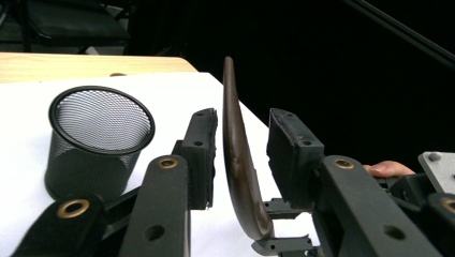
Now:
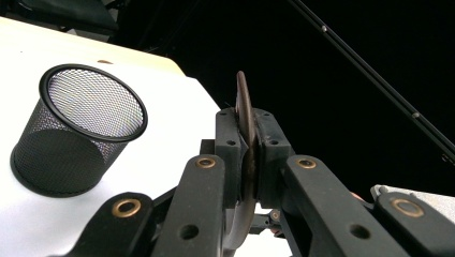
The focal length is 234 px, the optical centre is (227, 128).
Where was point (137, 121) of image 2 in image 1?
[146, 129]
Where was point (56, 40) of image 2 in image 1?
[71, 63]
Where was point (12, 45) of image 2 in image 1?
[33, 77]
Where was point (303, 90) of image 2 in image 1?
[324, 62]
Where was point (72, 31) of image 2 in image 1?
[91, 49]
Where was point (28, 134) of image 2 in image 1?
[52, 159]
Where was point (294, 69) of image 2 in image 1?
[311, 41]
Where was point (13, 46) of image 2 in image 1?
[34, 78]
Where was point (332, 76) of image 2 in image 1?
[353, 41]
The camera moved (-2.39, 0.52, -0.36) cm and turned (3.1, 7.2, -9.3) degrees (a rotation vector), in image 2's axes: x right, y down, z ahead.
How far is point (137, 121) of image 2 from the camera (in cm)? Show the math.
In image 1: (146, 129)
Lens distortion: small
Without the rotation = (146, 129) rotated by (-3.1, -7.2, 9.3) degrees = (111, 126)
Parallax in x = 111 − 137 = -26 px
Pixels from centre = 111 − 227 = -116 px
Depth = (focal length × move right − pixels from centre × move ahead) ÷ parallax = (234 × (-2.39) − (-116) × (-0.36)) ÷ (-26) = (-559.26 − 41.76) ÷ (-26) = -601.02 ÷ (-26) = 23.1 cm
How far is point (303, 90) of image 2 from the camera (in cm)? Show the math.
In image 1: (324, 62)
Lens distortion: small
Without the rotation = (324, 62) rotated by (-3.1, -7.2, 9.3) degrees = (298, 91)
Parallax in x = 298 − 303 = -5 px, too small to triangulate
Estimated depth ≈ 116.9 cm
